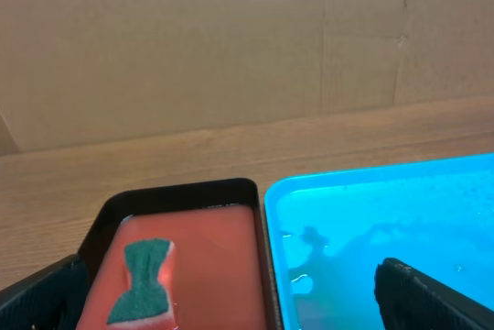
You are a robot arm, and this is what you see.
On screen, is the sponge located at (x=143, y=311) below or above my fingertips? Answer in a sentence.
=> In the photo, the sponge located at (x=143, y=311) is below the fingertips.
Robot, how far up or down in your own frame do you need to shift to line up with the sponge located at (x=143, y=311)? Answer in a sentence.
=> It's 141 millimetres down.
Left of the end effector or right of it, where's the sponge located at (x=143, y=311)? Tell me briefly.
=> My answer: left.
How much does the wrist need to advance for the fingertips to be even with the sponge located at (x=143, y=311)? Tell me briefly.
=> The sponge located at (x=143, y=311): 94 millimetres.
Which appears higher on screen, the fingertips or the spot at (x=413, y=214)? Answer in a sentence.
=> In the camera image, the spot at (x=413, y=214) appears higher than the fingertips.
